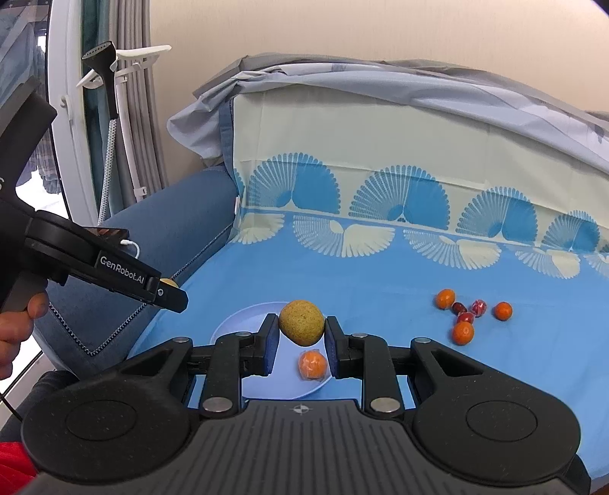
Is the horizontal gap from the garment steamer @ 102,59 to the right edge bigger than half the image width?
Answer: yes
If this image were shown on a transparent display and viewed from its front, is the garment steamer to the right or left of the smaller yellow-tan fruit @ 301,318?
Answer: left
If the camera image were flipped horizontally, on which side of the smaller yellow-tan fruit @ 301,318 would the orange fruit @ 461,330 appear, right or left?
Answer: left
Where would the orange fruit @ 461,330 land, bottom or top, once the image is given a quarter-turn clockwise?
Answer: bottom
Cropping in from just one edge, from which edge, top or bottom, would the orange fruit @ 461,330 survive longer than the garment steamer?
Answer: top
